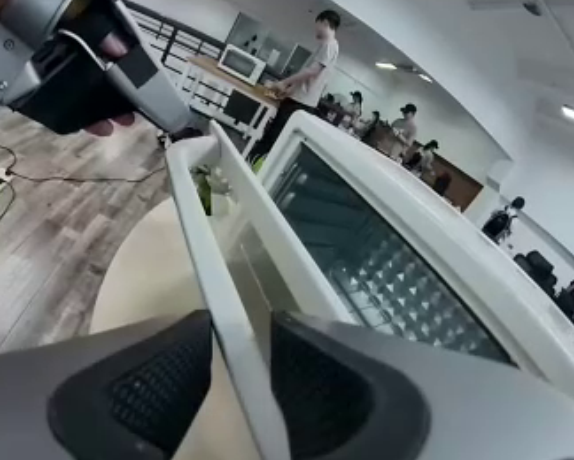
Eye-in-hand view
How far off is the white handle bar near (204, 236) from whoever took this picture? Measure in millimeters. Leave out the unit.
133
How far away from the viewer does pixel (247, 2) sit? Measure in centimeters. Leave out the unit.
323.5
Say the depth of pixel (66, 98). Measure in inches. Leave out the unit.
5.2
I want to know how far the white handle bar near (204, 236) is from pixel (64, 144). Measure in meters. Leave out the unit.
1.974
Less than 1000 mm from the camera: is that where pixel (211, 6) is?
No
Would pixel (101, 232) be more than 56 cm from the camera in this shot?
Yes
